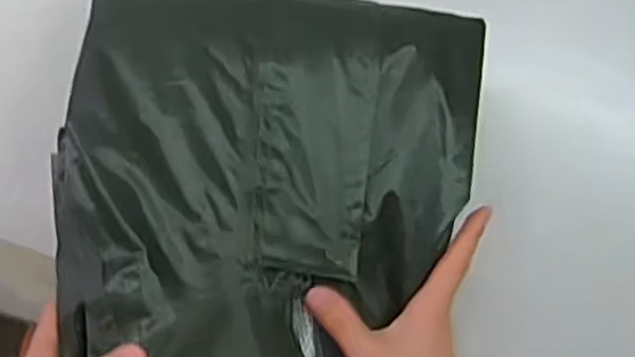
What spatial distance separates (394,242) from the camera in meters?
0.445

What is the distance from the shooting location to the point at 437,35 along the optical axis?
0.467 metres

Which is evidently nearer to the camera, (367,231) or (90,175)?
(90,175)

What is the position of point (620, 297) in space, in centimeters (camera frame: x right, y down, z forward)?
(44.7, 17.6, 105.3)

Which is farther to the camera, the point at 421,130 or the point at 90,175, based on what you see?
the point at 421,130

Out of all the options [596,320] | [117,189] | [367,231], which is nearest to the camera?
[117,189]

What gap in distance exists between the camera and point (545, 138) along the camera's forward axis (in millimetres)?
1039

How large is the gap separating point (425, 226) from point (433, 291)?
0.131ft

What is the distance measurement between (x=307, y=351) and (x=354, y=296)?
1.75 inches

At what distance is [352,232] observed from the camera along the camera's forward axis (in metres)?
0.437

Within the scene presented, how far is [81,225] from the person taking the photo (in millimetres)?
401

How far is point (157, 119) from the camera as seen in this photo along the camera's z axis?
16.38 inches

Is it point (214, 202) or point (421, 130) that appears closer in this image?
point (214, 202)

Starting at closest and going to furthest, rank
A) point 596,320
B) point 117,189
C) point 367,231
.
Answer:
point 117,189 < point 367,231 < point 596,320

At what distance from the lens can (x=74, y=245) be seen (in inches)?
15.85

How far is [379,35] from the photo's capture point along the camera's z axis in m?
0.460

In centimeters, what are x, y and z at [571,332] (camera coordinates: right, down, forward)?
(40.5, 24.6, 113.6)

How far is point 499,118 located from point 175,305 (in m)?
0.779

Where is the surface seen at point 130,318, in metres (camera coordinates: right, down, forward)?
(-0.096, 0.073, 0.374)

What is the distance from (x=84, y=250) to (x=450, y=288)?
0.703ft

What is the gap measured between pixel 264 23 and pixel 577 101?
66.3cm

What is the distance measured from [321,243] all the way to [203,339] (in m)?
0.094

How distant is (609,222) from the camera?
3.393 feet
